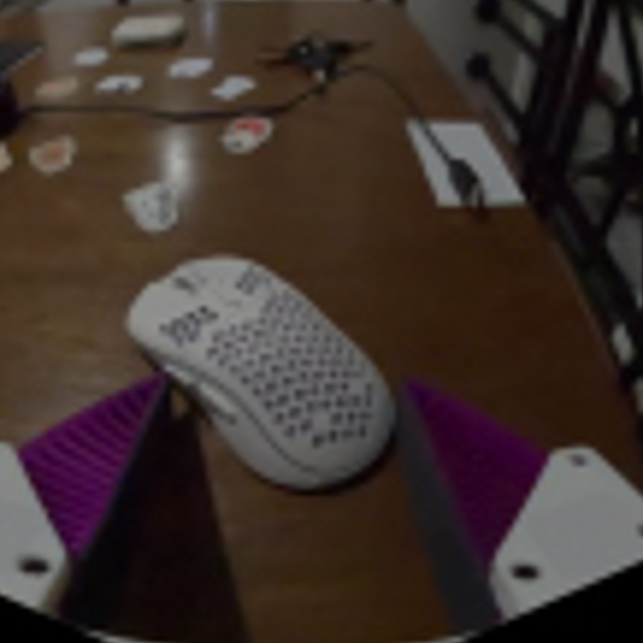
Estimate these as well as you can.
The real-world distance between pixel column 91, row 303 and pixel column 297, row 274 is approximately 10.5 cm.
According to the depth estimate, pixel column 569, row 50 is 89.3 cm from the camera.
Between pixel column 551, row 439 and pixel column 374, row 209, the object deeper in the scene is pixel column 374, row 209.
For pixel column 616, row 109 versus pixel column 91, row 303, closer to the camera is pixel column 91, row 303.
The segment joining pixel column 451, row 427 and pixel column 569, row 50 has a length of 108.0 cm.
